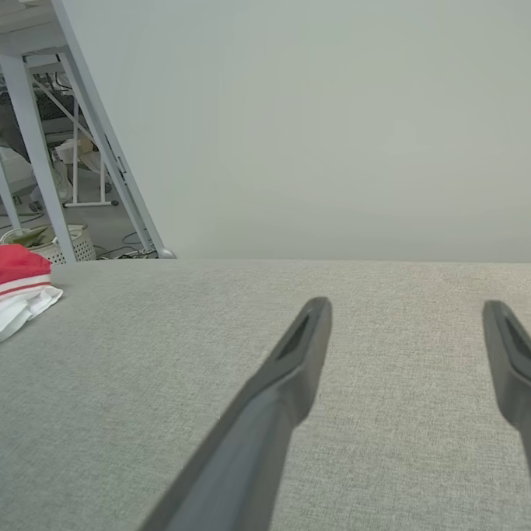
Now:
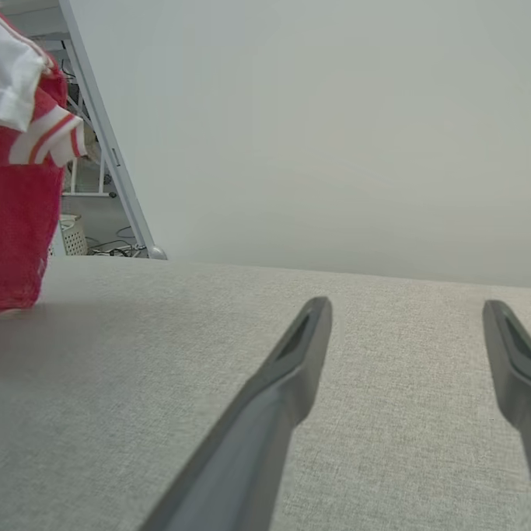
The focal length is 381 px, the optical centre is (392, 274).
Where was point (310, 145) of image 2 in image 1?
[309, 141]
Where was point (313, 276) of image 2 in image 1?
[321, 264]
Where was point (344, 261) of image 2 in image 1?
[348, 251]
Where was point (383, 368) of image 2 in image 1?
[391, 339]
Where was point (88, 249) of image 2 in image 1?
[96, 257]
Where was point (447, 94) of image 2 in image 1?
[436, 84]
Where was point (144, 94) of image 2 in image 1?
[146, 102]
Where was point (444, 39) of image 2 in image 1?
[430, 32]
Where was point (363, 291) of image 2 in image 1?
[368, 274]
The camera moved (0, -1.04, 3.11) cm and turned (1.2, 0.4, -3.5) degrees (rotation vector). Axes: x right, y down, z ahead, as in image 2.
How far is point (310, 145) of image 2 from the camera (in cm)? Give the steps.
In image 1: (309, 141)
Lens distortion: small
Without the rotation = (309, 141) rotated by (-1.2, -0.4, 3.5) degrees = (315, 145)
Parallax in x = 315 − 310 = 5 px, too small to triangulate
Depth ≈ 60.6 cm
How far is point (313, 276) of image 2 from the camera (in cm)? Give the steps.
In image 1: (321, 264)
Lens distortion: small
Without the rotation = (321, 264) rotated by (-1.2, -0.4, 3.5) degrees = (319, 268)
Parallax in y = 268 − 276 = -8 px, too small to triangulate
Depth ≈ 44.6 cm
